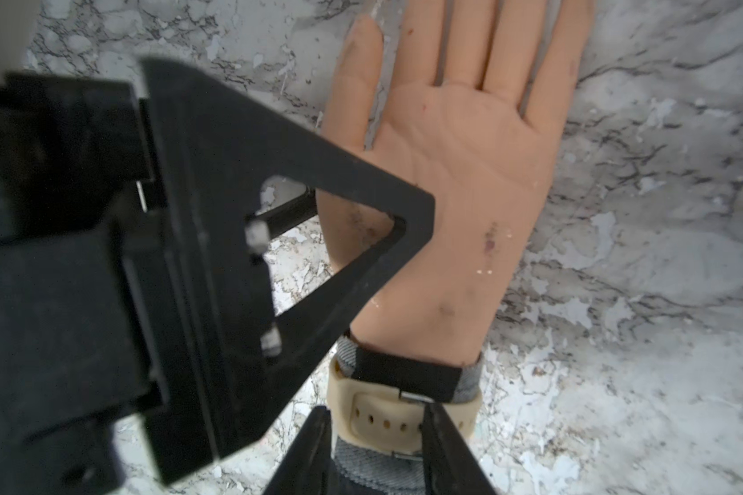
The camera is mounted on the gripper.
Operator: How far apart sideways are the gripper tips and the beige strap at (383, 422), and in what direction in centimeters? Just the number. Count right as positive.
Robot: 0.4
Operator: camera to the beige strap at (383, 422) distance pls
[centimeters] Just the number.
Robot: 10.0
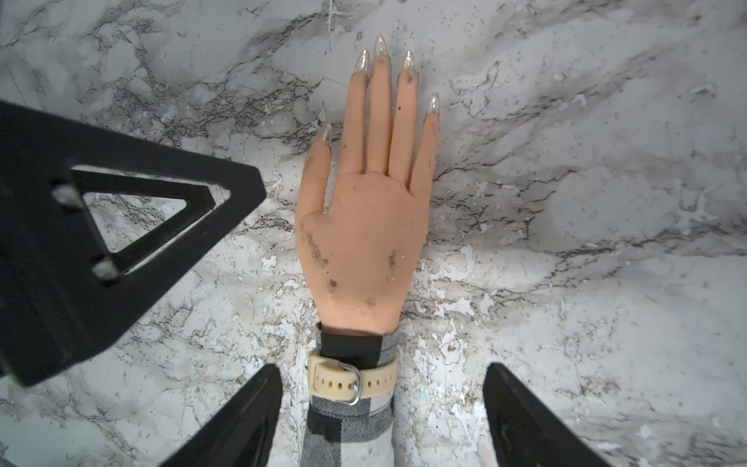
Operator: How far apart sideways are the gripper tips and the checked sleeve at (348, 437), and in what direction in centimeters? Just the number. Count right as positive.
Robot: -1.6
Operator: camera to the checked sleeve at (348, 437) distance pls
[centimeters] Just the number.
Robot: 14.7
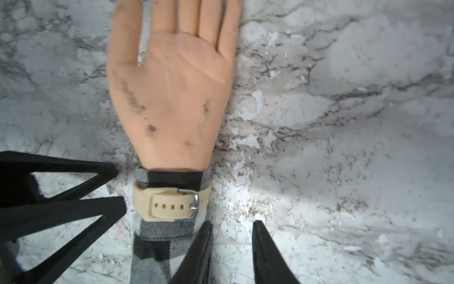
Operator: How far apart sideways are the gripper tips and the watch at (171, 204), and in what direction in centimeters? Just the number. Positive means right.
Robot: -3.9
Operator: camera to the checked sleeve at (169, 228) distance pls
[centimeters] Just the number.
Robot: 10.9
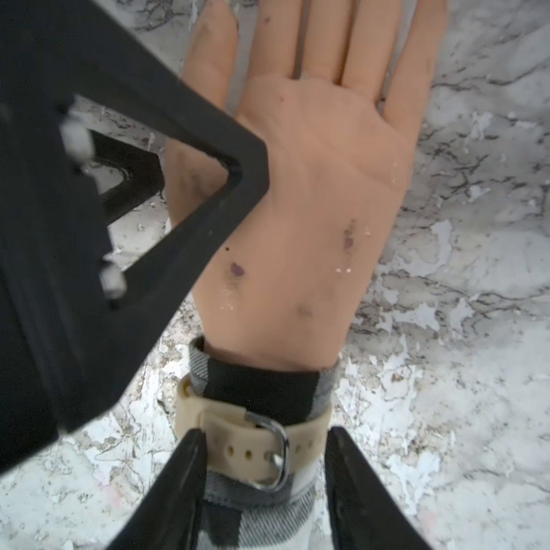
Operator: How far apart sideways are the gripper tips and the buckle at (276, 453), and in what direction in centimeters? Just the number. Count right as positive.
Robot: 0.5
Operator: camera to the watch at (235, 447) distance pls
[centimeters] Just the number.
Robot: 9.6
